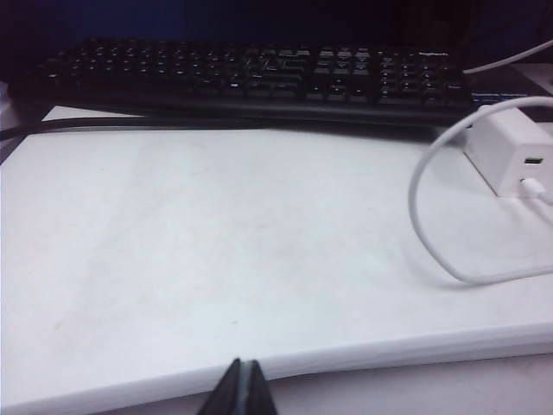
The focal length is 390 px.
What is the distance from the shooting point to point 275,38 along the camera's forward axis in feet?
1.73

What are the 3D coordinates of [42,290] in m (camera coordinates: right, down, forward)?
(-0.126, 0.042, 0.206)

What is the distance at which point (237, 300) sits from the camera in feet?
0.67

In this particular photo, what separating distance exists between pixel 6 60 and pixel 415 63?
50.2 centimetres

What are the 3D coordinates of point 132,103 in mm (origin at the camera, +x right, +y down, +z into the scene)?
(-143, -100, 373)

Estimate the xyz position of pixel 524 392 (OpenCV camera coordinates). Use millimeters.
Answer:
(130, 99, 211)

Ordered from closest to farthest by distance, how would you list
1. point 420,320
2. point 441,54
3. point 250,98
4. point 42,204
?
point 420,320 < point 42,204 < point 250,98 < point 441,54

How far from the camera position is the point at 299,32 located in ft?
1.72

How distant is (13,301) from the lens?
0.20m

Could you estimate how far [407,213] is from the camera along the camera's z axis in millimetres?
266

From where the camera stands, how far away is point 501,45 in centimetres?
54.6

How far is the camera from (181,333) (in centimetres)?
18.7

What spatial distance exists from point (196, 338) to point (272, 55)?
1.089 ft

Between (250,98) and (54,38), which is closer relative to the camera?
(250,98)

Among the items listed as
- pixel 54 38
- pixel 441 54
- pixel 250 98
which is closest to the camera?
pixel 250 98

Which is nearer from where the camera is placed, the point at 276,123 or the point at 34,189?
the point at 34,189

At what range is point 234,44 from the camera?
0.46 m

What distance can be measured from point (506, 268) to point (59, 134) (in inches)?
14.06

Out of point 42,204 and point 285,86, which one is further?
point 285,86

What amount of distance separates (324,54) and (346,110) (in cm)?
11.3

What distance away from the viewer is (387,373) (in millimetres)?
216

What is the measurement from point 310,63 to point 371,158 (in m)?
0.14

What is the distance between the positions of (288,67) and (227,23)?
17.4cm
